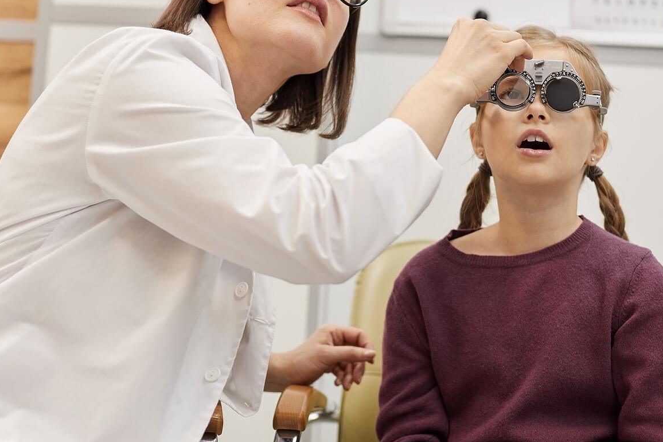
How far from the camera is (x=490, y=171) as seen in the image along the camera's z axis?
5.00ft

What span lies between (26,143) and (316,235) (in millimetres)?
412

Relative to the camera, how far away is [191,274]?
1.03 metres

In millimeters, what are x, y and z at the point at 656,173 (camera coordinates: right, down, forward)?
(895, -132, 2137)

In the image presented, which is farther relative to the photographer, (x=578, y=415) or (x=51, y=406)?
(x=578, y=415)

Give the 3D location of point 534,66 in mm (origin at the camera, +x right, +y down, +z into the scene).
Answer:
(323, -246, 1248)

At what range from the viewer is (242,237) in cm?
90

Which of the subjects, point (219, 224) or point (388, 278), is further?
point (388, 278)

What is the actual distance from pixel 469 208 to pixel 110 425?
89 cm

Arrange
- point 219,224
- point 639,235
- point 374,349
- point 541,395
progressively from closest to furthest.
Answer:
point 219,224 → point 541,395 → point 374,349 → point 639,235

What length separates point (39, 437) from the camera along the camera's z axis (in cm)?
90

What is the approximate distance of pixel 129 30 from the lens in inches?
41.0

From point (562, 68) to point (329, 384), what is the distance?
3.62 ft

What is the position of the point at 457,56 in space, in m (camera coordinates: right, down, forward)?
(0.17, -0.22, 1.06)

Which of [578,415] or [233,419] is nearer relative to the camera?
[578,415]

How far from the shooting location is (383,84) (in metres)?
2.26

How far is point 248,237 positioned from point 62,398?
283 millimetres

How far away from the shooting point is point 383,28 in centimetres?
224

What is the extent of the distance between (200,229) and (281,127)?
0.70m

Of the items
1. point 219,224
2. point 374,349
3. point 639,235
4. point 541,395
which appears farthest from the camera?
point 639,235

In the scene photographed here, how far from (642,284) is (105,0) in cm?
166

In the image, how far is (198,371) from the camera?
106 cm

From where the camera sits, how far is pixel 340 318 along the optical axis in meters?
2.20
